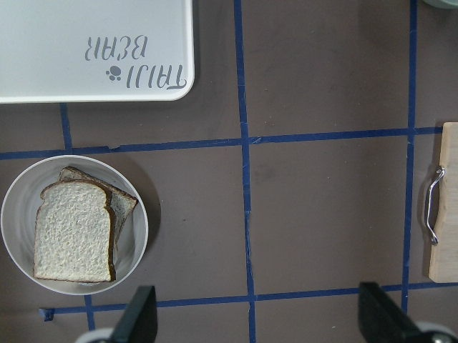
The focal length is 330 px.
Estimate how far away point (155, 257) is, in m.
0.49
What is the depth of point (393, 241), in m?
0.50
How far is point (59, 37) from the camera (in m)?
0.43
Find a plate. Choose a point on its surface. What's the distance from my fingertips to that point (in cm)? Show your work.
Where the fingertips would meet: at (254, 291), depth ≈ 16.0 cm
Plate: at (23, 200), depth ≈ 45.9 cm
Forward = object depth − fingertip depth = 45.9 − 16.0 = 29.9 cm
Right of the fingertips ≈ -29.8 cm
Down from the fingertips ≈ -1.8 cm
Distance = √(forward² + right² + down²) = √(29.9² + (-29.8)² + (-1.8)²) = 42.3 cm
